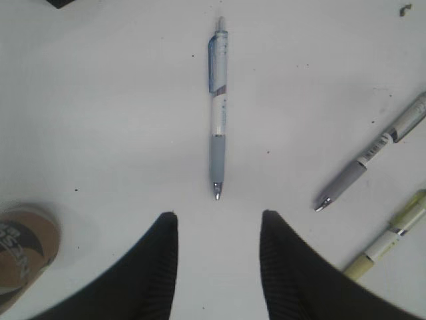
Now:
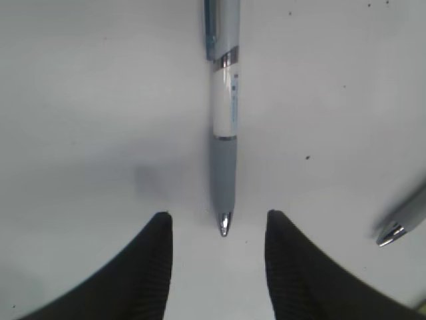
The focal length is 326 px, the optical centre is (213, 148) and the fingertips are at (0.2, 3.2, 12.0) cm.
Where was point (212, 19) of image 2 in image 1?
[212, 70]
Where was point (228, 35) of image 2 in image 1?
[221, 78]
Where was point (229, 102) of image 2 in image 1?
[221, 114]
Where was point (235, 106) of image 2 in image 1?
[224, 117]
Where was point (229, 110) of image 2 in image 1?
[221, 119]
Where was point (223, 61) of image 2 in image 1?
[218, 92]
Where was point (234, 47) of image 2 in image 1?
[224, 85]
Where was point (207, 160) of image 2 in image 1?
[208, 151]
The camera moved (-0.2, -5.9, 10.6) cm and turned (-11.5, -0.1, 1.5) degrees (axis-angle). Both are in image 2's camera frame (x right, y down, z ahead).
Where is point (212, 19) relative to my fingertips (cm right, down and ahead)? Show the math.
In image 1: (212, 70)
Lens distortion: small
Corrected for the turn = (212, 70) rotated by (11.5, 0.1, -1.5) degrees = (209, -4)
Shift in y = -4 - 19 = -23 px
Pixels from centre = -4 - 148 = -152 px
Depth = (focal length * move down - pixels from centre * move ahead) / shift = (326 * (-5.9) - (-152) * 10.6) / (-23) = (-1923.4 - (-1611.2)) / (-23) = -312.2 / (-23) = 13.6 cm
Right of the camera = (x - centre x) * depth / focal length = (212 - 213) * 13.6 / 326 = 0.0 cm
Down from the camera = (y - centre y) * depth / focal length = (19 - 148) * 13.6 / 326 = -5.4 cm
Offset = (right, down, depth) - fingertips = (0.0, -5.4, 13.6) - (0.2, 3.2, 12.0) = (-0.2, -8.6, 1.6) cm
Between the fingers? no
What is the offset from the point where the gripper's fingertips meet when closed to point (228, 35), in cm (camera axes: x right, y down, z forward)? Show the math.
In image 1: (221, 78)
Lens distortion: small
Corrected for the turn = (221, 78) rotated by (11.5, 0.1, -1.5) degrees = (219, 5)
Shift in y = 5 - 35 = -30 px
Pixels from centre = 5 - 148 = -143 px
Depth = (focal length * move down - pixels from centre * move ahead) / shift = (326 * (-5.9) - (-143) * 10.6) / (-30) = (-1923.4 - (-1515.8)) / (-30) = -407.6 / (-30) = 13.6 cm
Right of the camera = (x - centre x) * depth / focal length = (228 - 213) * 13.6 / 326 = 0.6 cm
Down from the camera = (y - centre y) * depth / focal length = (35 - 148) * 13.6 / 326 = -4.7 cm
Offset = (right, down, depth) - fingertips = (0.6, -4.7, 13.6) - (0.2, 3.2, 12.0) = (0.4, -7.9, 1.6) cm
Between the fingers? no
